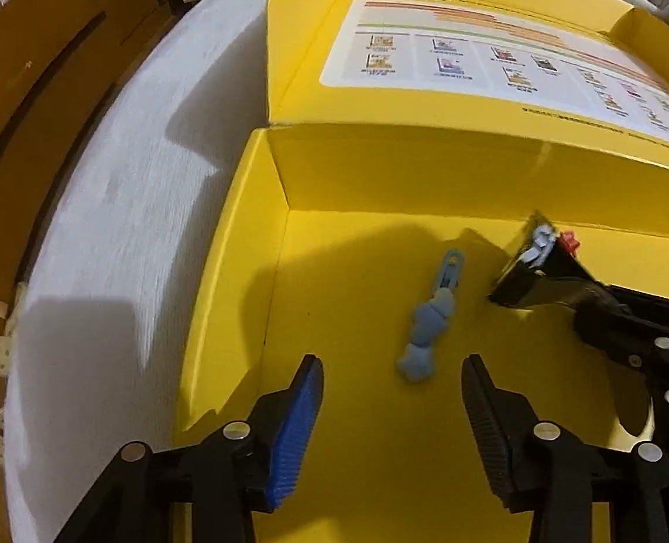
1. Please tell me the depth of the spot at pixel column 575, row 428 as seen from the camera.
~11.7 cm.
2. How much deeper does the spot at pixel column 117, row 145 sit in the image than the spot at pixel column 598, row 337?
~9.7 cm.
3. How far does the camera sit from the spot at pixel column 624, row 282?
~14.3 cm.
